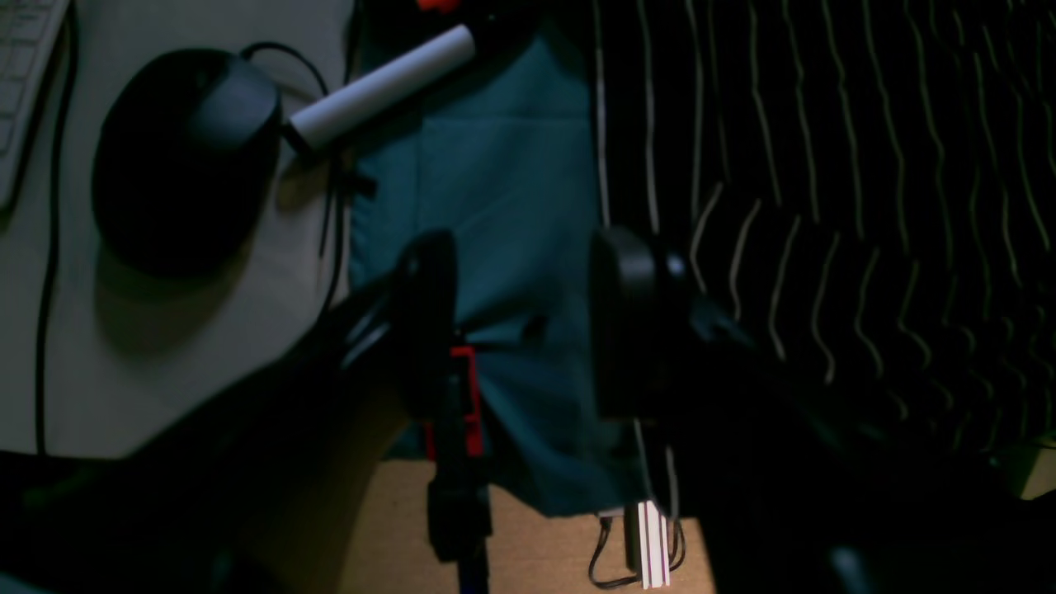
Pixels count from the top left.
Q1. How long is it, the black computer mouse (cm)? Just the number.
A1. 10.9

Q2. So how far is the black computer mouse near (186,157) from the red clamp near (464,399) (cm)? Just the number.
A2. 16.7

Q3. What's the distance to the black computer mouse from the camera position (cm)? Just the number.
A3. 19.9

